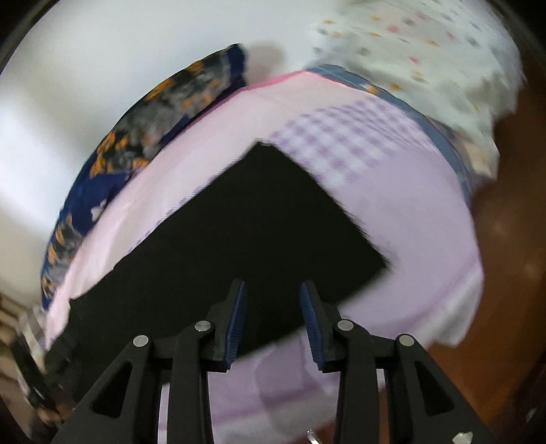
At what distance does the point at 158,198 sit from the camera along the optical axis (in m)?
0.306

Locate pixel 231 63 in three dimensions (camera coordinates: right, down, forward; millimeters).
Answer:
(-85, -366, 345)

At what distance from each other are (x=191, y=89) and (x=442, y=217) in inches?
18.83

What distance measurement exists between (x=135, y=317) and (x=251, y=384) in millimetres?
166

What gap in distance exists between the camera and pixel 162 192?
310 mm

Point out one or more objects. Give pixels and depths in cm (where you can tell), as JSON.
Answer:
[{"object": "blanket", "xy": [143, 129], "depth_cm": 35.6}, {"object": "dotted white bedding", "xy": [409, 44]}, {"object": "pink bedsheet", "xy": [409, 222], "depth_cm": 14.1}]

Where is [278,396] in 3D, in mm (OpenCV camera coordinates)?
(5, 110, 108)

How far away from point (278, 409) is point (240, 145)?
1.001 ft

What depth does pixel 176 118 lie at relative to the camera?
377 millimetres

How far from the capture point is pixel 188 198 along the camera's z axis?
0.856 ft

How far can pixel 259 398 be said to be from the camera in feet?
0.367

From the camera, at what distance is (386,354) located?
0.062m

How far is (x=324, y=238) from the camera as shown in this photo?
0.161 meters

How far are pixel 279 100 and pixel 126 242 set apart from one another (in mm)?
361

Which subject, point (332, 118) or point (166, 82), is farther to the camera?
point (166, 82)

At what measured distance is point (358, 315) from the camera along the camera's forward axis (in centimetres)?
12.4

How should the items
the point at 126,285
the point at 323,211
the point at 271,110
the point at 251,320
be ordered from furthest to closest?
the point at 271,110
the point at 126,285
the point at 323,211
the point at 251,320

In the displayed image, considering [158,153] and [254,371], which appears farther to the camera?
[158,153]
